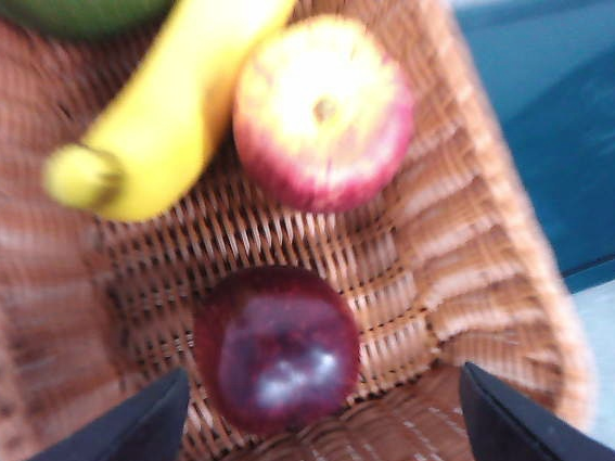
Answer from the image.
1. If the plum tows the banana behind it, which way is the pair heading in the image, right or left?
Right.
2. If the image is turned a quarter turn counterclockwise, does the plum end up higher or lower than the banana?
Higher.
